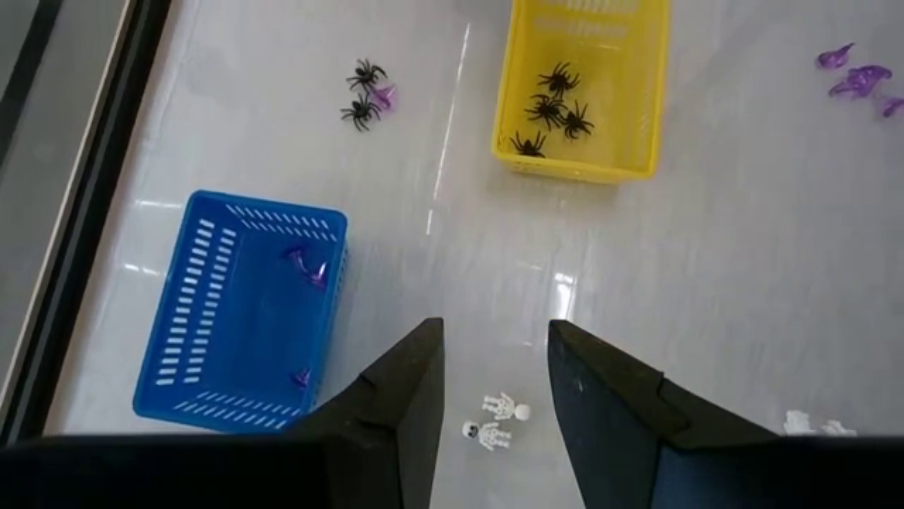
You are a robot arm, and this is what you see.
distance left right from fingers to the blue basket at <243, 323>?
A) right: 6.9 inches
B) left: 6.9 inches
B) left: 6.9 inches
how far left right up down to get on the black spider at <362, 108>
A) left: 3.5 inches, then up: 1.7 inches
B) right: 3.5 inches, then down: 1.7 inches
C) left: 3.5 inches, then down: 1.7 inches
D) right: 3.5 inches, then up: 1.7 inches
A) left: 3.5 inches, then up: 1.7 inches
How much farther forward along the gripper's pointing direction is the small white trinket at <495, 439> than the fingertips?
A) 6.7 inches
B) 14.3 inches
C) 3.1 inches
A) 6.7 inches
How much up-down offset separates the small white trinket at <495, 439> from the TCP's approach line in the tool frame?
A) up: 7.1 inches
B) down: 7.1 inches
B) down: 7.1 inches
